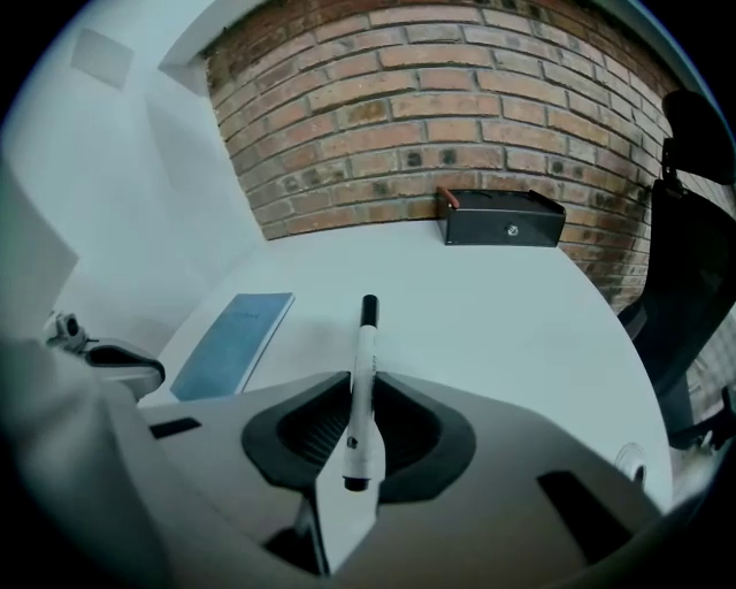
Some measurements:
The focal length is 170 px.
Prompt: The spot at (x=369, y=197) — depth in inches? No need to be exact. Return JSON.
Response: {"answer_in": 16}

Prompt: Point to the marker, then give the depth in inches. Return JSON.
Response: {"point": [366, 339], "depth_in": 5}

